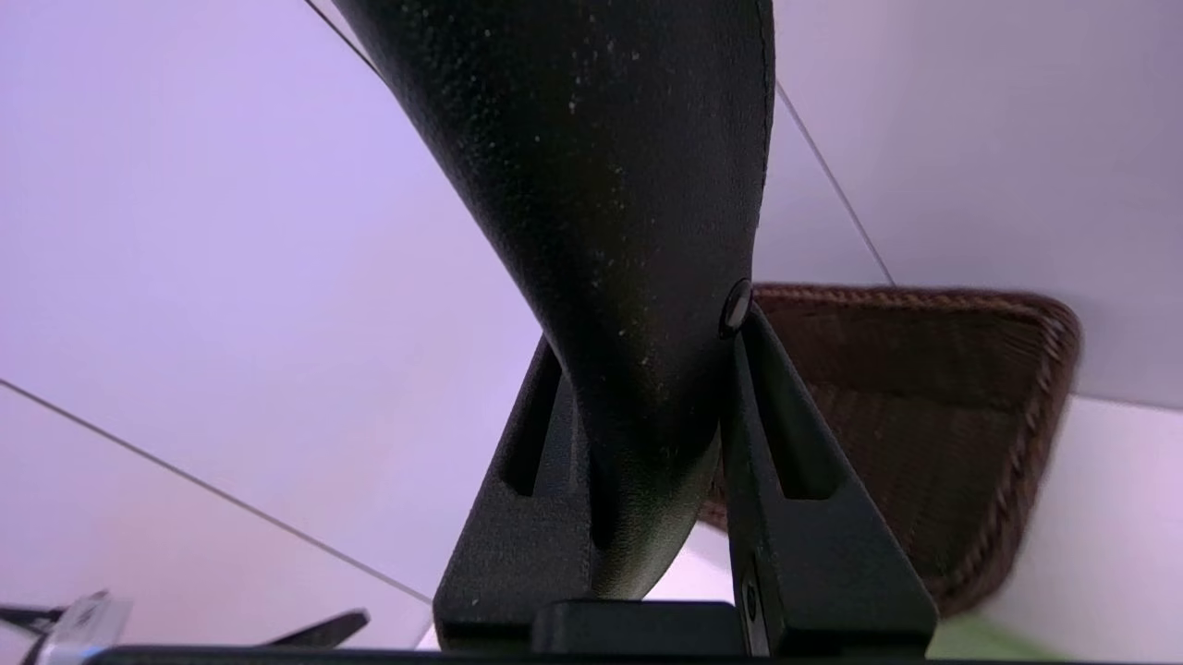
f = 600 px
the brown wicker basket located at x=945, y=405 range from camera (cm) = 44.1
